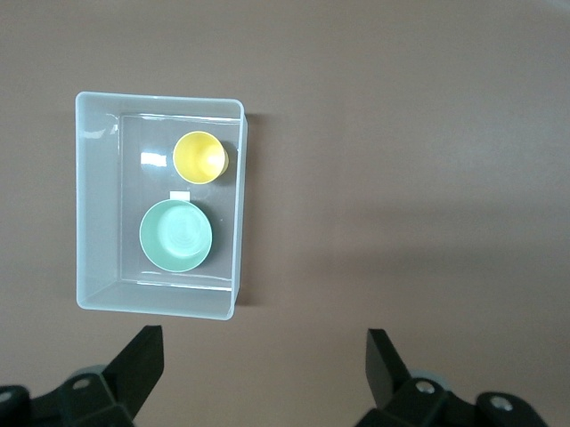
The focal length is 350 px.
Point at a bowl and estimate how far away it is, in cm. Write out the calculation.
Position in the image: (176, 235)
Opposite edges: (154, 205), (198, 266)
Apparent span = √((198 − 154)² + (266 − 205)²) = 75 px
Physical span ≈ 12.6 cm
Distance = focal length × physical span / apparent span = 350 × 12.6 / 75 = 58.8 cm
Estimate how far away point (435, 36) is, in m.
0.556
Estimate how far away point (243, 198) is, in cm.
58.6
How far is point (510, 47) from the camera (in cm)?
55.4
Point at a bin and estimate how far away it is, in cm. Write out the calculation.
Position in the image: (96, 204)
Opposite edges: (151, 313), (163, 96)
Apparent span = √((163 − 151)² + (313 − 96)²) = 217 px
Physical span ≈ 32.0 cm
Distance = focal length × physical span / apparent span = 350 × 32.0 / 217 = 51.6 cm
